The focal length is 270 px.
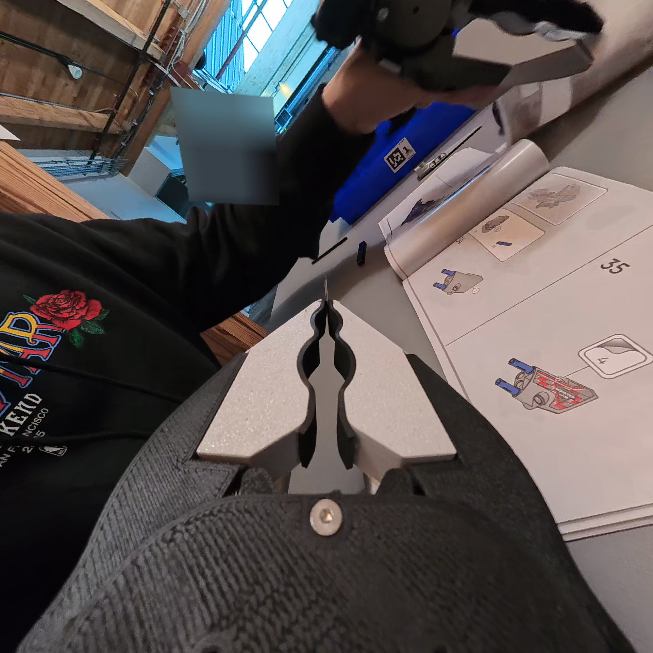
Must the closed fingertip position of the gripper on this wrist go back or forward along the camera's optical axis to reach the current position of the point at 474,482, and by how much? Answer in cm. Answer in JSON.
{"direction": "back", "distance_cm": 9.4}

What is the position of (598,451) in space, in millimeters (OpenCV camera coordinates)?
(94, 43, 95)

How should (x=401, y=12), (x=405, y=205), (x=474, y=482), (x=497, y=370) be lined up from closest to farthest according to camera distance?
(x=474, y=482) < (x=497, y=370) < (x=401, y=12) < (x=405, y=205)

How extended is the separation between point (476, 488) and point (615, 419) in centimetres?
8.0

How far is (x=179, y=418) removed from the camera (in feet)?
0.236

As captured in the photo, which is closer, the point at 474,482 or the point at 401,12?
the point at 474,482

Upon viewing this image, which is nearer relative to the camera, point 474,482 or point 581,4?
point 474,482

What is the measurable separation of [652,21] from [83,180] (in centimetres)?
530.6

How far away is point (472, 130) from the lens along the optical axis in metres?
0.357

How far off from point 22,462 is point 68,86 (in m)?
5.093

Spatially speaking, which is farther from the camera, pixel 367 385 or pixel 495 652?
pixel 367 385

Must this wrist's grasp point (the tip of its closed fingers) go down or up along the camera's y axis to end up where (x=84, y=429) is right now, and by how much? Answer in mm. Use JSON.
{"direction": "down", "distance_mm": 103}

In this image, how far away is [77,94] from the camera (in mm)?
3406

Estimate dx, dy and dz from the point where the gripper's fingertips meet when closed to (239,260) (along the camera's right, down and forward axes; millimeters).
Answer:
(-115, -73, 211)

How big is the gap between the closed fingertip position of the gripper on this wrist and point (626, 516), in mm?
135

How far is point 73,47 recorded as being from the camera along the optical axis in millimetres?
3001

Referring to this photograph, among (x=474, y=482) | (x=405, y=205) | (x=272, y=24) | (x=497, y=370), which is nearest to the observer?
(x=474, y=482)

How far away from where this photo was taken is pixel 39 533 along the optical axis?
19.5 cm

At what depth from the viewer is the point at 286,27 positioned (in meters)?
4.686

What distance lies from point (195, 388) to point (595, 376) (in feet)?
1.126

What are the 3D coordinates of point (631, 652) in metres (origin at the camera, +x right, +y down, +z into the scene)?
(0.044, 0.047, 0.040)

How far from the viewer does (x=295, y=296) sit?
0.488 meters

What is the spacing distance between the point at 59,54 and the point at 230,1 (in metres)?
2.489

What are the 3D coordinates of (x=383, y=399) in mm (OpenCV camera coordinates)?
(16, 21, 78)

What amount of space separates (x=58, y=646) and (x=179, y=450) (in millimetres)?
31

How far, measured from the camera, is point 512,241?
182mm

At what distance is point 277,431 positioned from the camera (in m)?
0.069
